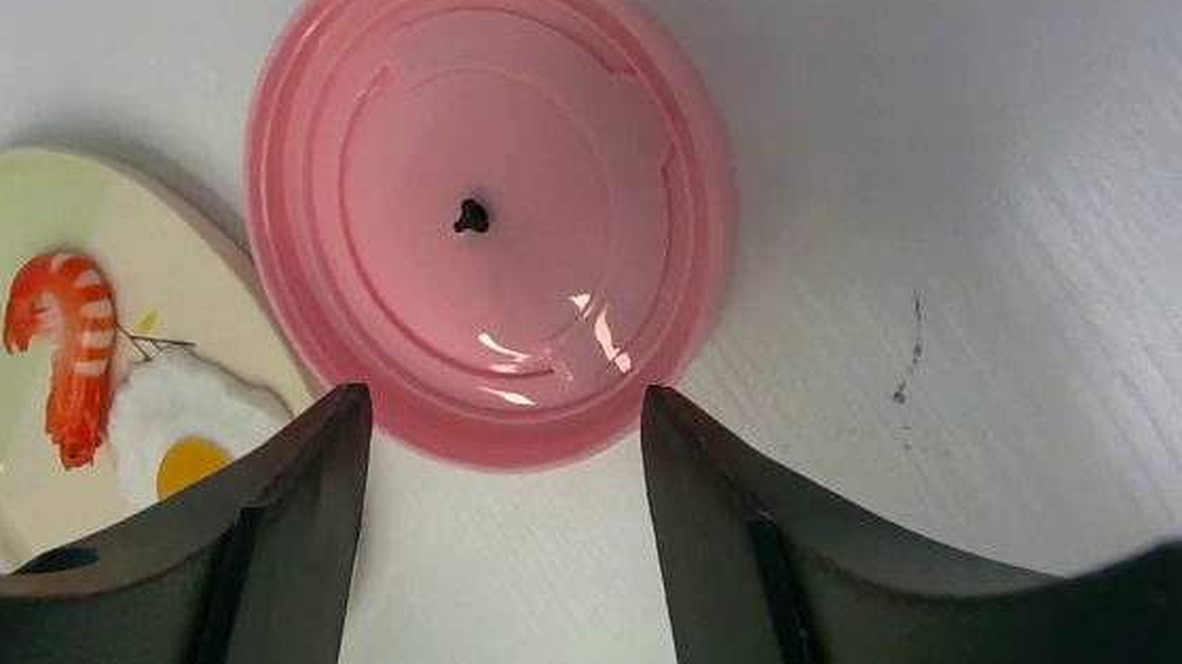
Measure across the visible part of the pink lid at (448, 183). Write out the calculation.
Actual span ≈ 12.2 cm
Edge pixels: (260, 84), (707, 320)
Span in pixels = √((707 − 260)² + (320 − 84)²) = 505 px
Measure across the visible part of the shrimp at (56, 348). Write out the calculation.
Actual span ≈ 6.3 cm
Edge pixels: (48, 436), (67, 251)
Span in pixels = √((67 − 48)² + (436 − 251)²) = 186 px
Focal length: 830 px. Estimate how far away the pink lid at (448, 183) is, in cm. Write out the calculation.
Distance from the camera = focal length × actual span / span in pixels = 830 × 12.2 / 505 = 20.1 cm
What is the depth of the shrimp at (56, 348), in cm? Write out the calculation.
Distance from the camera = focal length × actual span / span in pixels = 830 × 6.3 / 186 = 28.1 cm
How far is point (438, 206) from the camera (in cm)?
20.7
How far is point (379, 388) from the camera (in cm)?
22.4
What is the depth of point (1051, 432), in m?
0.161
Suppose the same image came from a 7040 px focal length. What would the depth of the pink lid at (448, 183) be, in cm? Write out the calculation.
Distance from the camera = focal length × actual span / span in pixels = 7040 × 12.2 / 505 = 170.1 cm
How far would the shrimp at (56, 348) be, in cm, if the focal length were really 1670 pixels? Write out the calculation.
Distance from the camera = focal length × actual span / span in pixels = 1670 × 6.3 / 186 = 56.6 cm
